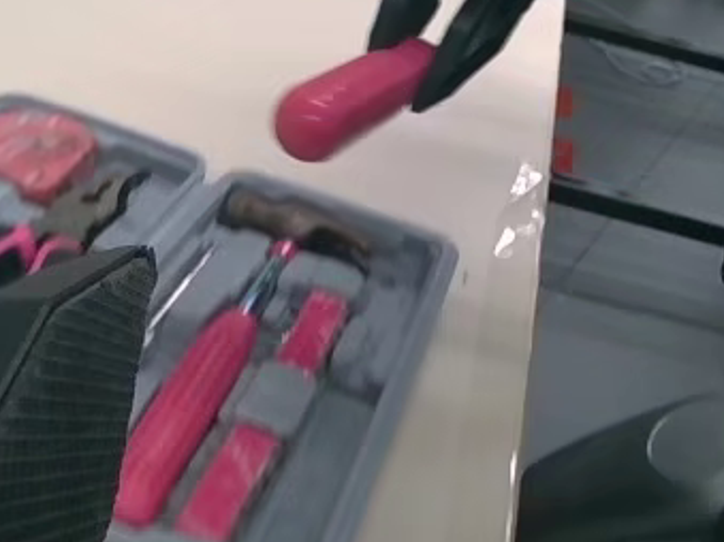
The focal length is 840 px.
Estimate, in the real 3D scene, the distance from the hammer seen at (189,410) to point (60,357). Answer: They're about 21.2 cm apart.
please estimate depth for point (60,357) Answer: 7.5 cm.
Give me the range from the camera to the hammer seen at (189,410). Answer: Somewhere near 28.1 cm.
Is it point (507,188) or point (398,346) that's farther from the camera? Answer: My answer is point (507,188).
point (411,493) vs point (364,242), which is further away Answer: Point (364,242) is further.
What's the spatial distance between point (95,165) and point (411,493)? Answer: They're about 21.7 cm apart.
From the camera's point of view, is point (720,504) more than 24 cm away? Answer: Yes.
